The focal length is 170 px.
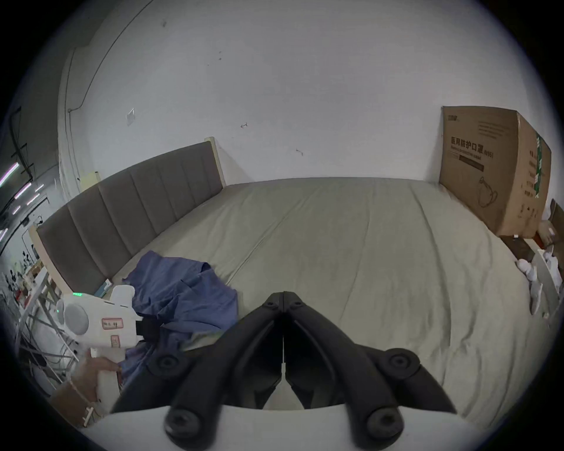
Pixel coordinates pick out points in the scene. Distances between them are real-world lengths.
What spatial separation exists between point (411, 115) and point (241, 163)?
1.122m

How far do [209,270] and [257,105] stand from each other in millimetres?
961

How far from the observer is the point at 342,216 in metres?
0.538

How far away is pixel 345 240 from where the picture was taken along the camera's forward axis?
432mm

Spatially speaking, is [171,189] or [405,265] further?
[171,189]

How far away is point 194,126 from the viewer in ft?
3.304

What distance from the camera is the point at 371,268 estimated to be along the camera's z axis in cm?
33.2

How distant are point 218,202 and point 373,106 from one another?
3.322 feet

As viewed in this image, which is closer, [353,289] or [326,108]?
[353,289]

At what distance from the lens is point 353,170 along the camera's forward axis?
90.0 centimetres

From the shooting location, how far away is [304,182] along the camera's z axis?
2.974 ft

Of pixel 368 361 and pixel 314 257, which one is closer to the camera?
pixel 368 361

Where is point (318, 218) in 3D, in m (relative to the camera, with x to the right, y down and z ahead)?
(0.122, -0.024, 0.551)

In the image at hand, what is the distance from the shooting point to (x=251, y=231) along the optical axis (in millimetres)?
548

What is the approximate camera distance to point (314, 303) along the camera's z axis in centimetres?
28.8

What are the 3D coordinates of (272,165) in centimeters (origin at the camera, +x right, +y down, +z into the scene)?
(-6.2, -38.9, 103.5)

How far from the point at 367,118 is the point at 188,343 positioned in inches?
45.08

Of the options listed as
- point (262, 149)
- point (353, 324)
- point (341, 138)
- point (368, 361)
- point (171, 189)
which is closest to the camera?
point (368, 361)

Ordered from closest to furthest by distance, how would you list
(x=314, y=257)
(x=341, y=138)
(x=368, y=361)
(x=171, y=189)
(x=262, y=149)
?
(x=368, y=361) < (x=314, y=257) < (x=171, y=189) < (x=341, y=138) < (x=262, y=149)

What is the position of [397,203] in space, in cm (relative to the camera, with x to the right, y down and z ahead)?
(46.3, -9.2, 56.5)

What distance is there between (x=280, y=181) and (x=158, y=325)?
3.070ft

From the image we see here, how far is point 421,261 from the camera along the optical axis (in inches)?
12.10

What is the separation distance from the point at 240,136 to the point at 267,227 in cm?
76.6
